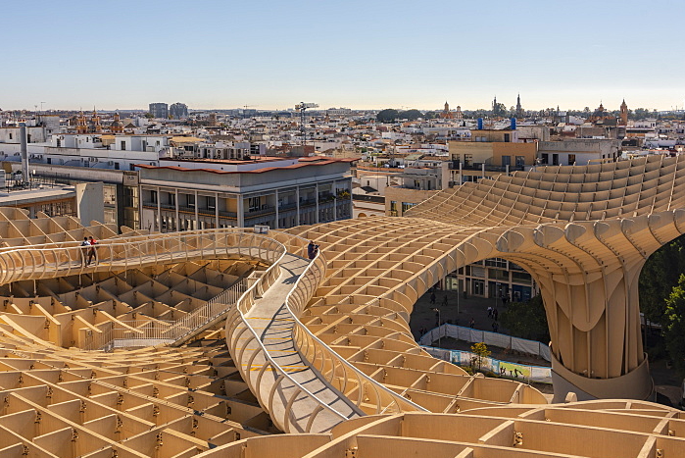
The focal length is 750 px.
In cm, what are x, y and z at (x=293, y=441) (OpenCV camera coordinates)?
(-63, 274, 969)

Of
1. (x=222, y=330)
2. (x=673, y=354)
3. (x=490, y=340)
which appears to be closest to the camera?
(x=222, y=330)

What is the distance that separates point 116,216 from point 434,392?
1822 inches

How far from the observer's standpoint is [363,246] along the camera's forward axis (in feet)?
98.4

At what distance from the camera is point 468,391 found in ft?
51.7

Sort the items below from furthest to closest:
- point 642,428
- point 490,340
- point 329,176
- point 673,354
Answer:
point 329,176
point 490,340
point 673,354
point 642,428

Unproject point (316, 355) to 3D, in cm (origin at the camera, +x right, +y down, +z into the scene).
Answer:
(-57, 272, 1614)

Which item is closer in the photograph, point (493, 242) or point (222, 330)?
point (222, 330)

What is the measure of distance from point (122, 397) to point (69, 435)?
2.32 m

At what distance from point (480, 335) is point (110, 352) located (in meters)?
30.7

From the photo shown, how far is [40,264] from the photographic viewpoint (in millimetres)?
26479

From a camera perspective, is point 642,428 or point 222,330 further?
point 222,330

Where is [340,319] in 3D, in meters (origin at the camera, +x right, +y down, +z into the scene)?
(-0.05, 2.53, 21.03)

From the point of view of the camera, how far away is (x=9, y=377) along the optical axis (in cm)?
1679

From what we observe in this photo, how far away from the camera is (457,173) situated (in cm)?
6938

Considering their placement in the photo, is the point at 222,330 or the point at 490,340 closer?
the point at 222,330

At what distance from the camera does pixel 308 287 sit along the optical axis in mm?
22355

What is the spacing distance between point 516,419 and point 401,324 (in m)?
11.6

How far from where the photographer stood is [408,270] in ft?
85.6

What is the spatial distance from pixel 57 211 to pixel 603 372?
3074 centimetres

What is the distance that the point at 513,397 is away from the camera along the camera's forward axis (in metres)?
15.4

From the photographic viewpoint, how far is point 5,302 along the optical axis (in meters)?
25.3

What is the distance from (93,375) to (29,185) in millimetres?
30114
